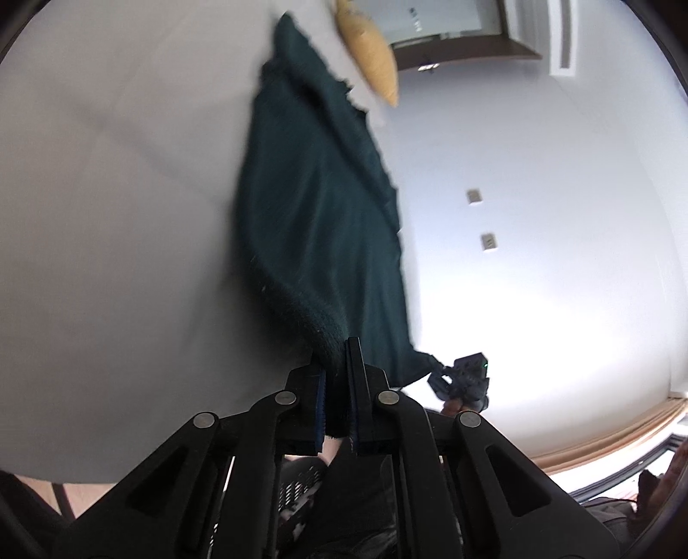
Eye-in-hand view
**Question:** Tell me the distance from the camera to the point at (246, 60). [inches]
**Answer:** 6.8in, roughly.

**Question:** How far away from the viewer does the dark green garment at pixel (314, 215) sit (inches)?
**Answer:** I'd say 9.7in.

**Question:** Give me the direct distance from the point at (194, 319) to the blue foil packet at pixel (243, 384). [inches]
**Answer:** I can't answer that: there isn't a blue foil packet in the photo.

